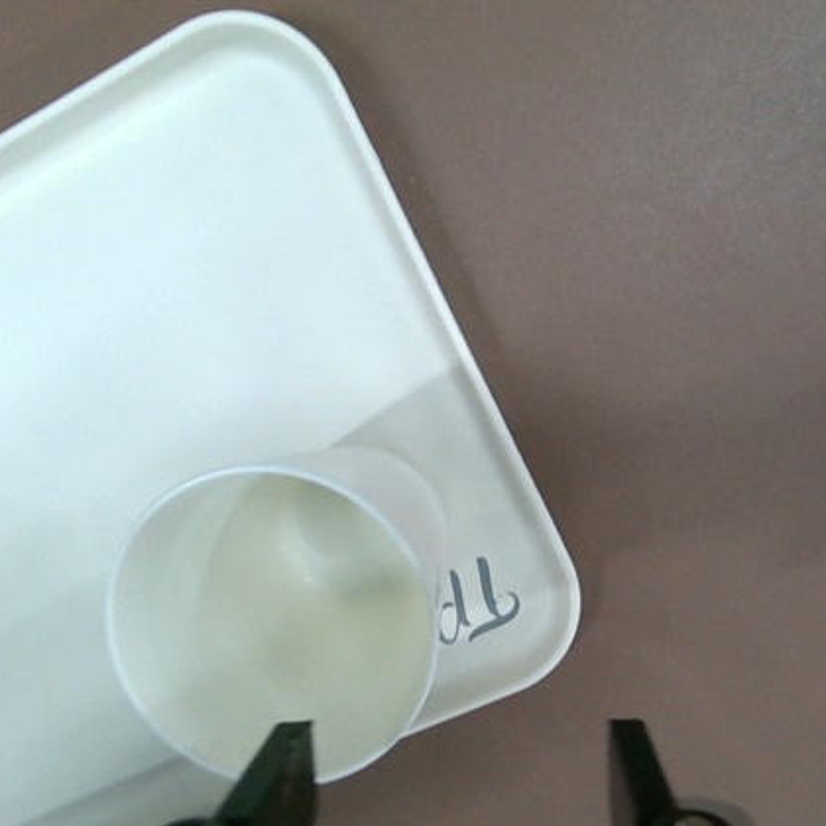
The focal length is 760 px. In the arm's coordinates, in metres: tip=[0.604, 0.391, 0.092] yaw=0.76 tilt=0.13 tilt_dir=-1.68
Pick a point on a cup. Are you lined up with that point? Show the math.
Cup: pixel (272, 589)
Going straight down, the gripper lands at: (500, 602)
Offset right in the image: about -0.070 m
Offset up in the image: about 0.010 m
Image right, in the arm's axes = (cos(yaw), sin(yaw)) = (cos(0.76), sin(0.76)) = (0.725, 0.689)
Image up, in the arm's axes = (-sin(yaw), cos(yaw)) = (-0.689, 0.725)
Move = offset right * image right + offset up * image up = -0.070 * (0.725, 0.689) + 0.010 * (-0.689, 0.725) = (-0.058, -0.041) m
New position = tip + move = (0.604, 0.391) + (-0.058, -0.041) = (0.546, 0.350) m
Distance to move = sqrt((-0.058)^2 + (-0.041)^2) = 0.071 m
Lined up (within 0.02 m)? 0.071 >= 0.02, so no
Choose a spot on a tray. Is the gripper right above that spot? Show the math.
Tray: pixel (166, 284)
Going straight down, the gripper lands at: (500, 602)
Offset right in the image: about -0.103 m
Offset up in the image: about 0.103 m
Image right, in the arm's axes = (cos(yaw), sin(yaw)) = (cos(0.76), sin(0.76)) = (0.725, 0.689)
Image up, in the arm's axes = (-sin(yaw), cos(yaw)) = (-0.689, 0.725)
Move = offset right * image right + offset up * image up = -0.103 * (0.725, 0.689) + 0.103 * (-0.689, 0.725) = (-0.146, 0.004) m
New position = tip + move = (0.604, 0.391) + (-0.146, 0.004) = (0.458, 0.395) m
Distance to move = sqrt((-0.146)^2 + 0.004^2) = 0.146 m
Lined up (within 0.02 m)? 0.146 >= 0.02, so no
